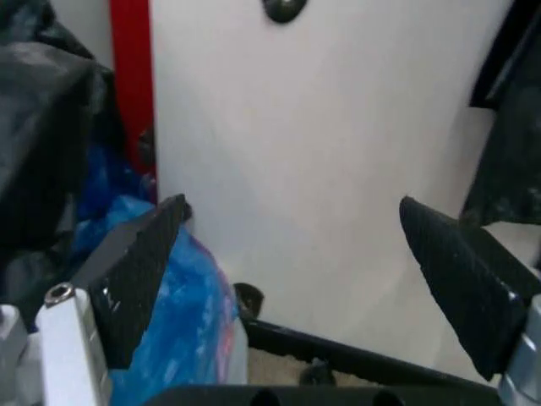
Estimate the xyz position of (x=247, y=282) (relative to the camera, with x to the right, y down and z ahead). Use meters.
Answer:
(-0.036, 0.105, 0.505)

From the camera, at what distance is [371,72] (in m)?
0.356

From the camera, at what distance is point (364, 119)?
0.376m

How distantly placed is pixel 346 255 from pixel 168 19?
37.7 centimetres

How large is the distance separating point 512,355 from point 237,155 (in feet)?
1.248

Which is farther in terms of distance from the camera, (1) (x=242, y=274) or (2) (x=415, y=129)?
(1) (x=242, y=274)

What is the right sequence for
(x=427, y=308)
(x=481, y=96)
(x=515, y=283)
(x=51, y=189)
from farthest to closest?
(x=427, y=308) > (x=481, y=96) > (x=51, y=189) > (x=515, y=283)

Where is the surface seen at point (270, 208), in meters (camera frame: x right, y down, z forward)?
(0.005, 0.004, 0.447)

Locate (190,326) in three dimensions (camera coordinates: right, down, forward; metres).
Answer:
(-0.094, 0.112, 0.336)

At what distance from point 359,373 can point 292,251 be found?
22.7 cm

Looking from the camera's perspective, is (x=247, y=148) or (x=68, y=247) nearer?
(x=68, y=247)

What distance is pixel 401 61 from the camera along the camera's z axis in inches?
13.59

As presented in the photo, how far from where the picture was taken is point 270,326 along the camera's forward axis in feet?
1.720

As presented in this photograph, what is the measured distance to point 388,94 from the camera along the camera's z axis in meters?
0.361

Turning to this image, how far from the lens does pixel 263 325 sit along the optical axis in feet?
1.721

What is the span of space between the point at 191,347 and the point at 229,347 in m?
0.072

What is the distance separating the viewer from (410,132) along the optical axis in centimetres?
37.2

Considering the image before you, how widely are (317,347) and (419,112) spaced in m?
0.347

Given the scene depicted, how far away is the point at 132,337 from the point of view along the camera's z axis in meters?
0.087

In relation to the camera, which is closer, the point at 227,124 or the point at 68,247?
the point at 68,247

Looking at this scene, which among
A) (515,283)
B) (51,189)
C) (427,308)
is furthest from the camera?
(427,308)

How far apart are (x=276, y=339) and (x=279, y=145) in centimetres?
28.4

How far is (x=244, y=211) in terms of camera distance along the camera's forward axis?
1.499 ft
